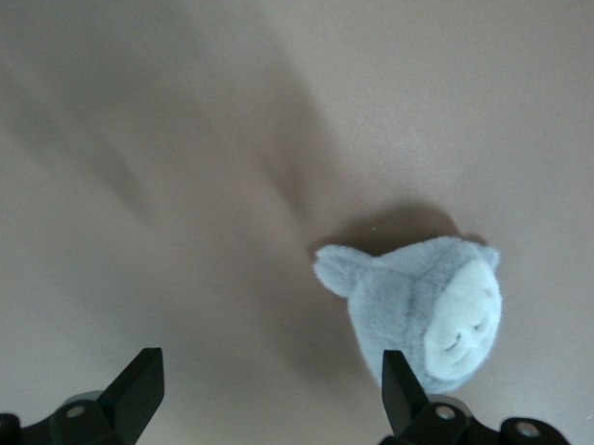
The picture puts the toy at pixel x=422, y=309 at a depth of 0.204m.
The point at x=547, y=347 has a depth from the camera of 0.263m.
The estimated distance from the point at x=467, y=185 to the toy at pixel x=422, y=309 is 0.074m.
